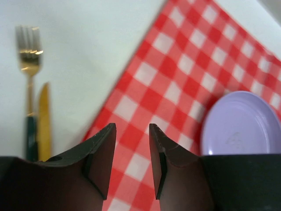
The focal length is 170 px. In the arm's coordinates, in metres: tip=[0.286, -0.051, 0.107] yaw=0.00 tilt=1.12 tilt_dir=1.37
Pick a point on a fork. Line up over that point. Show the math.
Fork: at (29, 57)
Where the gripper would land: (110, 132)
Error right in the image ≈ -0.107 m
Error up in the image ≈ 0.091 m
Image right, in the arm's axes = (cos(yaw), sin(yaw)) = (cos(0.00), sin(0.00)) = (1.000, 0.000)
Image up, in the arm's axes = (-sin(yaw), cos(yaw)) = (0.000, 1.000)
Move = error right × image right + error up × image up = -0.107 × (1.000, 0.000) + 0.091 × (0.000, 1.000) = (-0.107, 0.091) m
Target = tip + move = (0.286, -0.051) + (-0.107, 0.091) = (0.179, 0.040) m
Length of the move = √((-0.107)² + 0.091²) = 0.140 m
Lined up before the move (within 0.02 m)? 0.140 ≥ 0.02, so no
